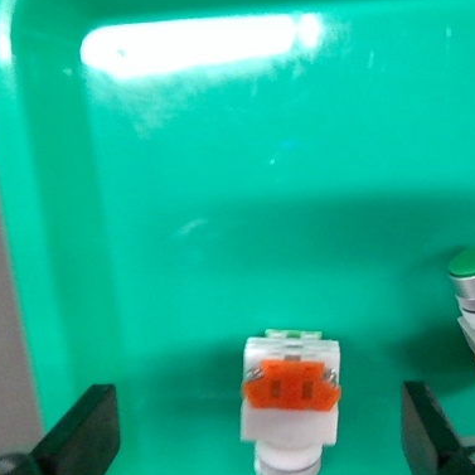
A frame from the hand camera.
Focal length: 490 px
<question>How far from the tips of my gripper is the orange-red block located at (289, 402) in mm?</question>
<answer>About 21 millimeters.</answer>
